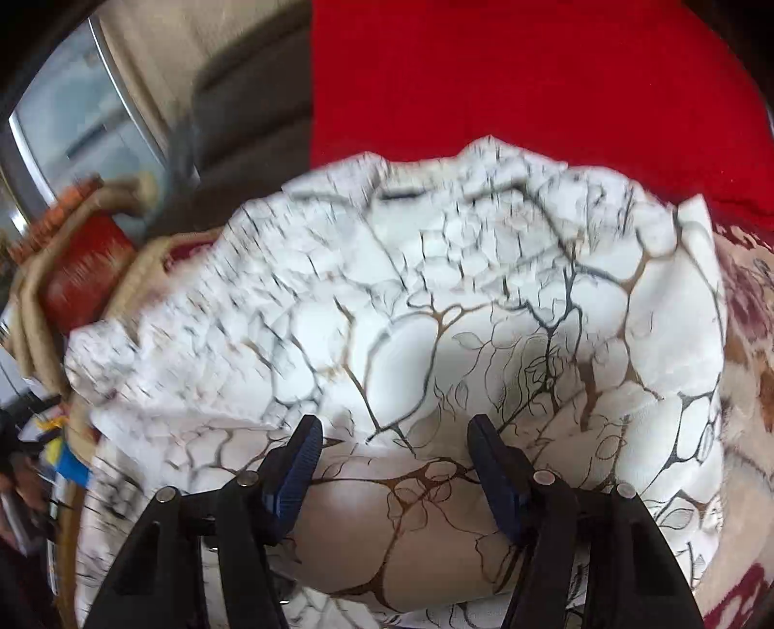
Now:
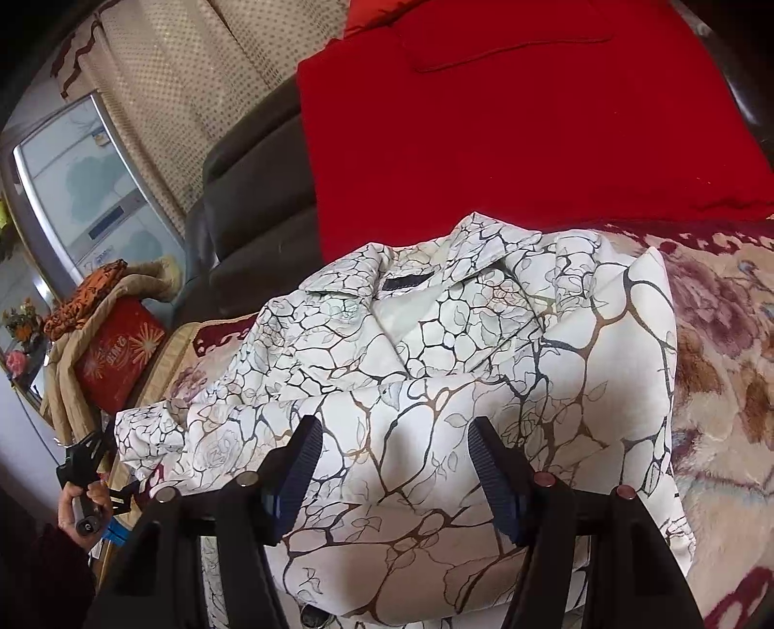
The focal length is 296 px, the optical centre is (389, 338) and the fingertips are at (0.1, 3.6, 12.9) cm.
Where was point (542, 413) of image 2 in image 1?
[575, 349]
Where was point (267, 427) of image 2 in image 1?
[226, 334]
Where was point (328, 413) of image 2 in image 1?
[299, 322]
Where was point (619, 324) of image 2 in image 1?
[667, 263]
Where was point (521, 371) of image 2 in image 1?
[548, 297]
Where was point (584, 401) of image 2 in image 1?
[630, 339]
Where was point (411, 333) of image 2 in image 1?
[409, 242]
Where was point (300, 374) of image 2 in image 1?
[271, 279]
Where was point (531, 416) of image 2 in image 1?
[561, 352]
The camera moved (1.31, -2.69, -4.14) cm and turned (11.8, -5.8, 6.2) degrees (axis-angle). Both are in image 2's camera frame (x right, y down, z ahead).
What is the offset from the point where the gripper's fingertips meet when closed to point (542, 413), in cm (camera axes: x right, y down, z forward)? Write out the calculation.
In image 1: (575, 349)
Lens distortion: too large to triangulate
Depth ≈ 14.1 cm
Right of the camera ≈ 8.2 cm
Down from the camera ≈ 4.0 cm
Offset = (right, down, depth) - fingertips = (8.2, 4.0, 14.1) - (0.1, 3.6, 12.9) = (8.1, 0.4, 1.2) cm
Would closing now pinch that exact spot? no
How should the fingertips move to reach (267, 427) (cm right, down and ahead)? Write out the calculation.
In image 1: (226, 334)
Lens distortion: too large to triangulate
Depth ≈ 21.4 cm
Right of the camera ≈ -9.7 cm
Down from the camera ≈ 7.0 cm
Offset = (right, down, depth) - fingertips = (-9.7, 7.0, 21.4) - (0.1, 3.6, 12.9) = (-9.8, 3.4, 8.5) cm
Would closing now pinch that exact spot? no
